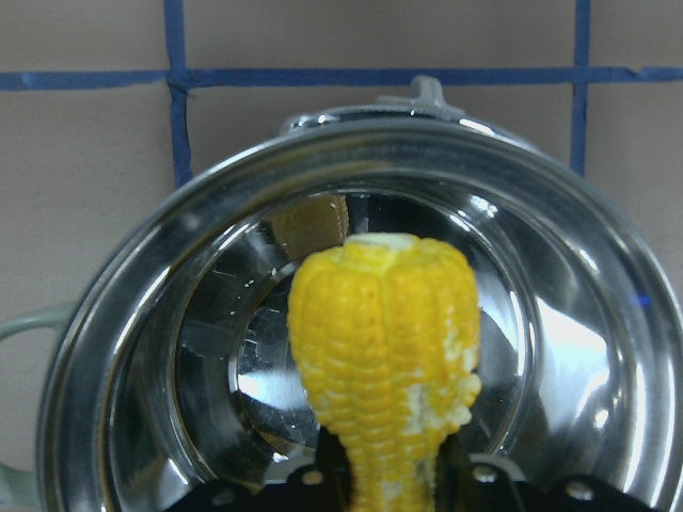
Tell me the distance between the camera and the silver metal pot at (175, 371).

0.234 m.

